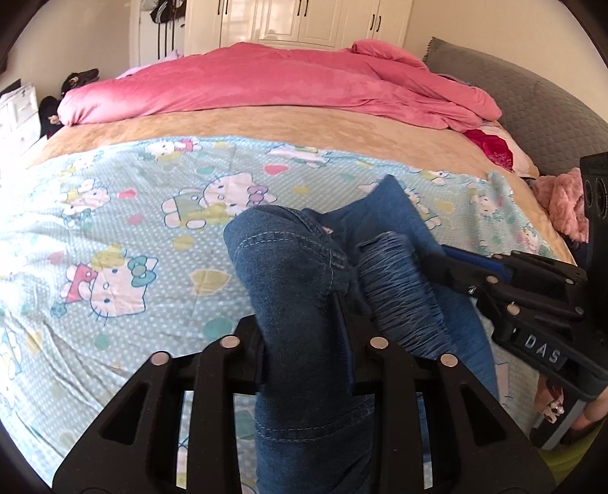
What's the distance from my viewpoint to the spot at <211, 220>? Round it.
Roughly 0.23 meters.
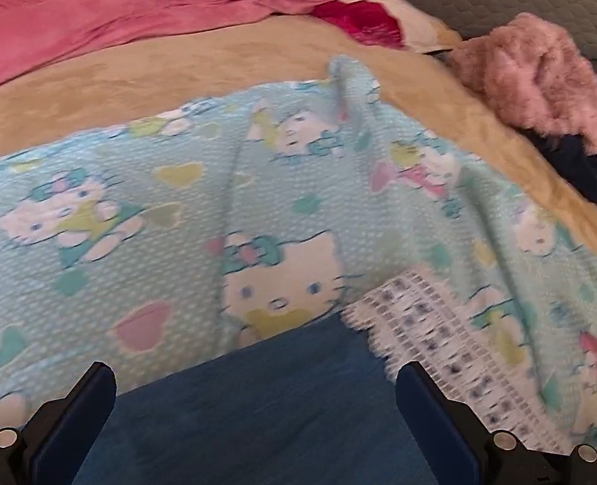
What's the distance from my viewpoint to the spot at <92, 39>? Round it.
Roughly 0.48 meters.
